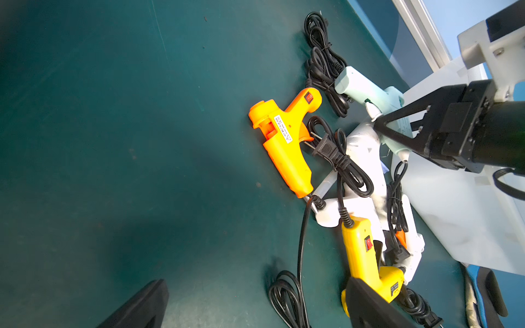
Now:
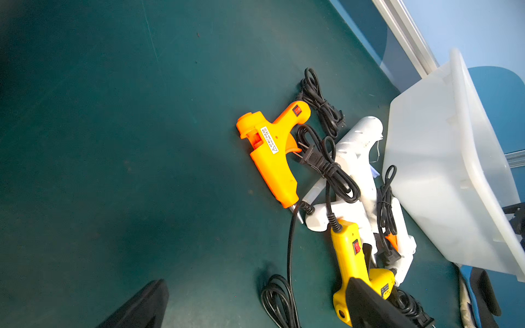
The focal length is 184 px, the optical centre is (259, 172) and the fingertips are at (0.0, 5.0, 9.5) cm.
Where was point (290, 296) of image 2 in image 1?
[299, 293]
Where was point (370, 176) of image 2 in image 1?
[380, 172]
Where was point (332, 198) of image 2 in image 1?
[343, 192]
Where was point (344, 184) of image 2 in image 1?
[357, 178]
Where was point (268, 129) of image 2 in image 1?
[281, 117]
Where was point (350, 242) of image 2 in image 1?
[362, 238]
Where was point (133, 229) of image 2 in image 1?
[137, 221]
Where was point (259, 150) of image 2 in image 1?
[273, 139]
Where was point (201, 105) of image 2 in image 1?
[209, 92]
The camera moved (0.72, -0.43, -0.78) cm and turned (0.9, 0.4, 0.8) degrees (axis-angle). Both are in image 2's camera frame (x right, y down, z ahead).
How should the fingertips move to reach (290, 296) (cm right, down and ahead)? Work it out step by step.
In image 1: (299, 293)
Lens distortion: small
Without the rotation = (299, 293) rotated by (-0.9, -0.4, -0.8) degrees = (300, 296)
Disparity in x = 300 - 290 = 10 px
Pixels from centre = 300 - 259 = 41 px
Depth = (focal length · move right - pixels from centre · move ahead) / disparity = (184 · 0.72 - 41 · (-0.78)) / 10 = (132.48 - (-31.98)) / 10 = 164.46 / 10 = 16.4 cm
Right of the camera ≈ 2.8 cm
Down from the camera ≈ 10.3 cm
From the fingertips = (right, down, depth) - fingertips = (2.8, 10.3, 16.4) - (0.0, 5.0, 9.5) = (2.8, 5.3, 6.9) cm
Between the fingers? no
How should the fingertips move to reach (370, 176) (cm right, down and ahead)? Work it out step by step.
In image 1: (380, 172)
Lens distortion: small
Without the rotation = (380, 172) rotated by (-0.9, -0.4, -0.8) degrees = (378, 173)
Disparity in x = 378 - 370 = 8 px, too small to triangulate
Depth by eye ≈ 25.7 cm
Right of the camera = (x - centre x) · depth / focal length = (370 - 259) · 25.7 / 184 = 15.5 cm
Down from the camera = (y - centre y) · depth / focal length = (176 - 172) · 25.7 / 184 = 0.6 cm
From the fingertips = (right, down, depth) - fingertips = (15.5, 0.6, 25.7) - (0.0, 5.0, 9.5) = (15.5, -4.4, 16.2) cm
Between the fingers? no
